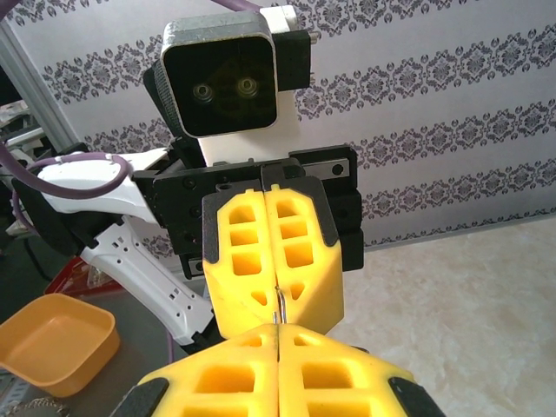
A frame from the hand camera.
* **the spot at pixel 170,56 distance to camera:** 12.7 cm.
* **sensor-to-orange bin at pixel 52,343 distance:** 72.0 cm.
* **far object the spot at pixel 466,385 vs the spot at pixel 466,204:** The spot at pixel 466,204.
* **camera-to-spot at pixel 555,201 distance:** 77.8 cm.
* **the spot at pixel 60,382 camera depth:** 58.0 cm.
